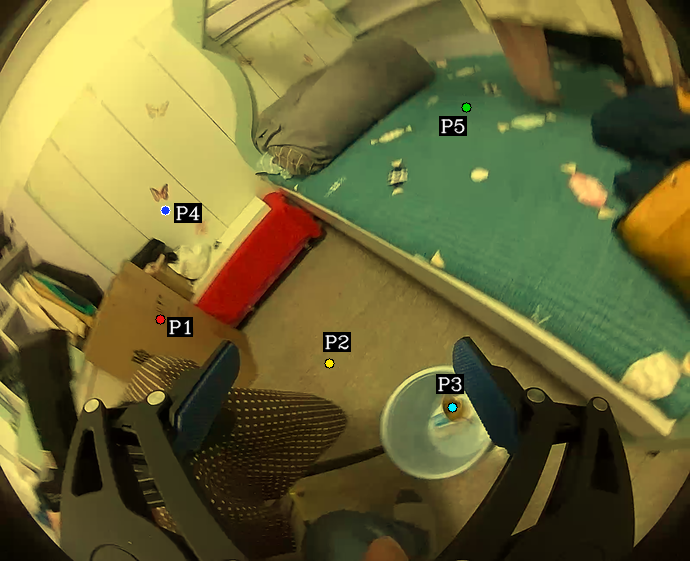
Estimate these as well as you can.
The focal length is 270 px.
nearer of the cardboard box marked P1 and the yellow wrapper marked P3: The yellow wrapper.
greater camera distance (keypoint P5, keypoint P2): Keypoint P2.
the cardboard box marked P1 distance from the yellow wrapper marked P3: 112 cm.
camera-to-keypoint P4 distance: 132 cm.
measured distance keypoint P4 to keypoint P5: 163 cm.
